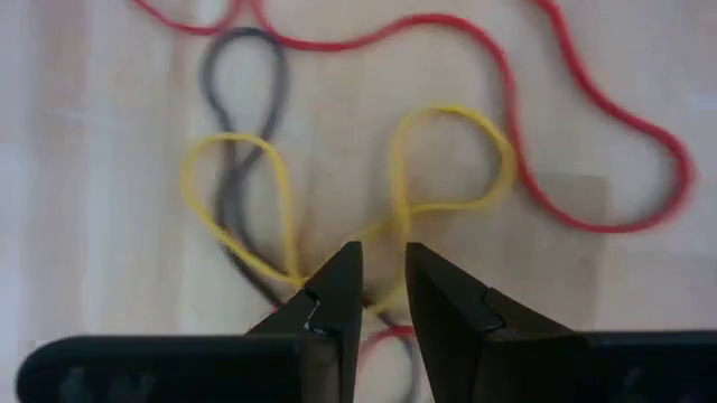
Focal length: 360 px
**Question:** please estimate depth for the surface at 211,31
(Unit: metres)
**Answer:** 0.123 m.

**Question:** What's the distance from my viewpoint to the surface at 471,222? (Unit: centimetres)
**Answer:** 11.0 cm.

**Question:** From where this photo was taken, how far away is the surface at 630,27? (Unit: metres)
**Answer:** 0.100 m.

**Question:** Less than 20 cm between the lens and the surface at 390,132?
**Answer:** Yes.

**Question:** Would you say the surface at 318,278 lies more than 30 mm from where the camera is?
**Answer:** Yes.

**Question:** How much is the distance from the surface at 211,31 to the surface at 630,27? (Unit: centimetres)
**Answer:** 12.8 cm.

